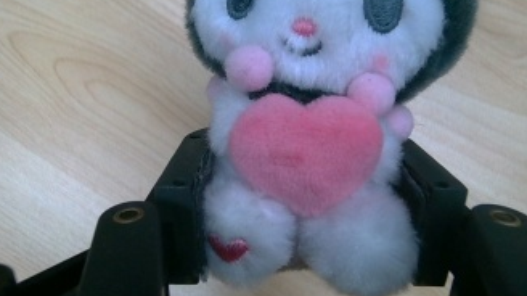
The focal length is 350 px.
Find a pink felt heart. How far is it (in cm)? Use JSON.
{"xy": [306, 148], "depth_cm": 6.2}
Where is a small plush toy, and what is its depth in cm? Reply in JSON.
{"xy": [330, 29], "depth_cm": 6.4}
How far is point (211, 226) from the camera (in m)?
0.072
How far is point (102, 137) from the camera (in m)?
0.188
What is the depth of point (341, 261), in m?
0.063
